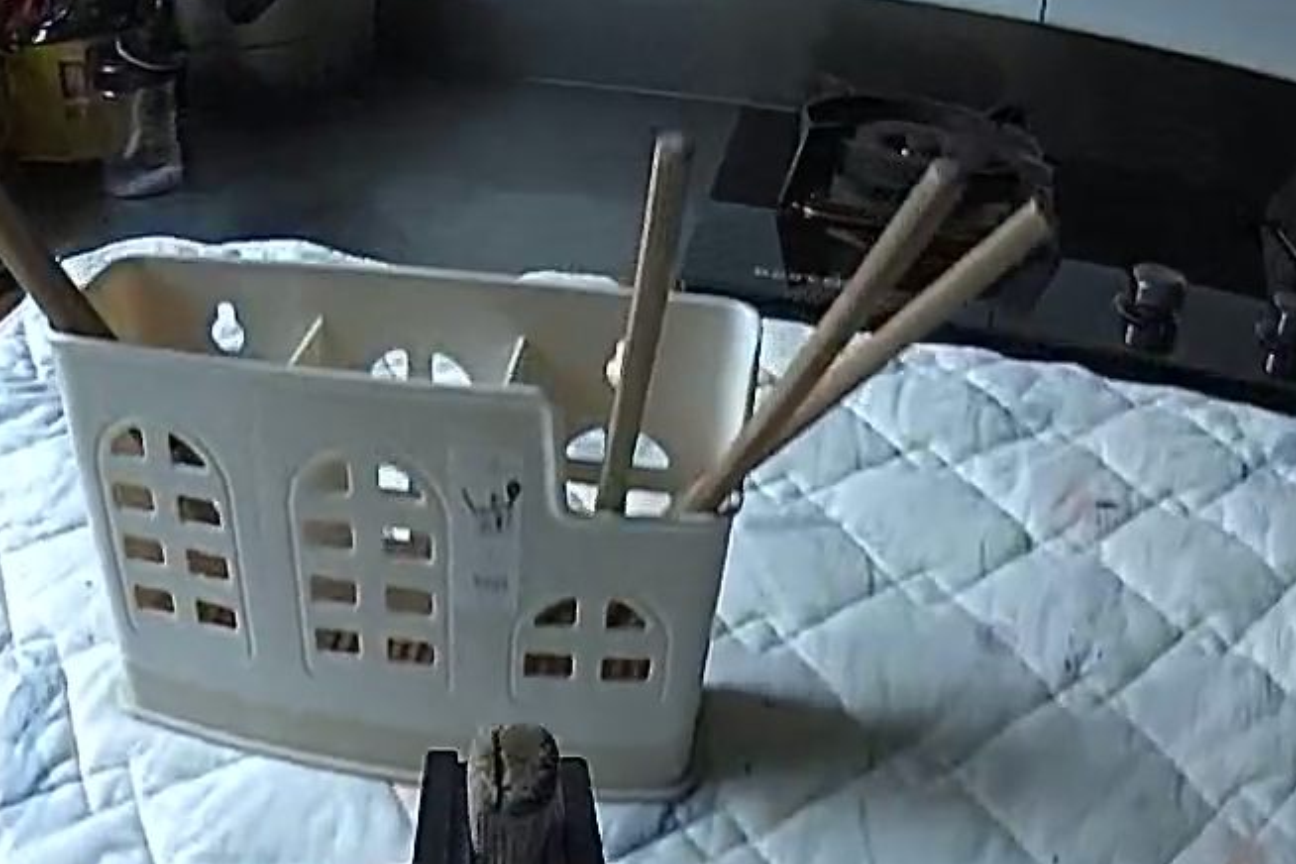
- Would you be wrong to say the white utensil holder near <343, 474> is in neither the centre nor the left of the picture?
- Yes
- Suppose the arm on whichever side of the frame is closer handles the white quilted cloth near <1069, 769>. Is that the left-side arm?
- No
